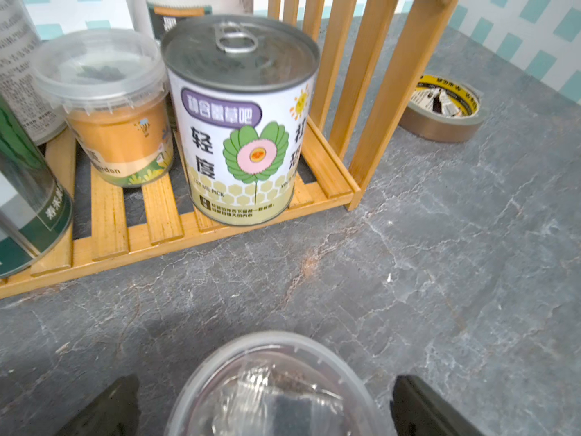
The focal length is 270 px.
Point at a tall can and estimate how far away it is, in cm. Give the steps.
Location: (243, 64)
Edge pixels: (178, 130), (309, 105)
Size in pixels = sqrt((309 - 178)**2 + (130 - 105)**2) = 133 px
Actual size ~ 6.4 cm
Distance = focal length * actual size / size in pixels = 270 * 6.4 / 133 = 13.0 cm
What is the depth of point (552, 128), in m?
0.31
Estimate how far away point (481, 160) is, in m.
0.27
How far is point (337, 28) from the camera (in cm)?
19.0
